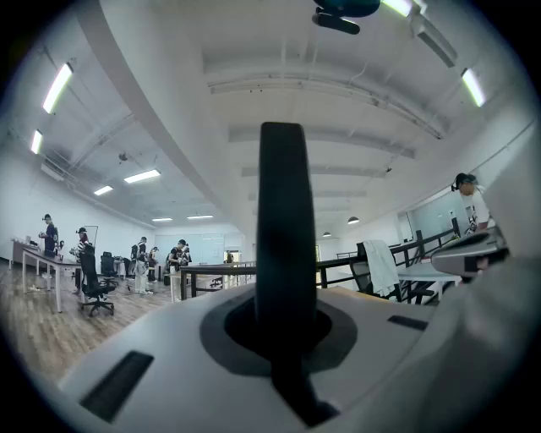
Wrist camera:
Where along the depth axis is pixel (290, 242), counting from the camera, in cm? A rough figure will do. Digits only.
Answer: 6
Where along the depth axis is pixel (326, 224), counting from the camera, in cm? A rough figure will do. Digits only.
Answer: 740
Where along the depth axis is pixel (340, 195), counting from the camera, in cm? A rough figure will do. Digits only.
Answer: 519
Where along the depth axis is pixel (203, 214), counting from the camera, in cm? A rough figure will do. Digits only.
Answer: 527
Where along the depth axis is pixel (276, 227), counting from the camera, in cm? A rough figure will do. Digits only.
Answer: 6
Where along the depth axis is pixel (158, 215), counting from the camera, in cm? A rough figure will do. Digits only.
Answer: 486
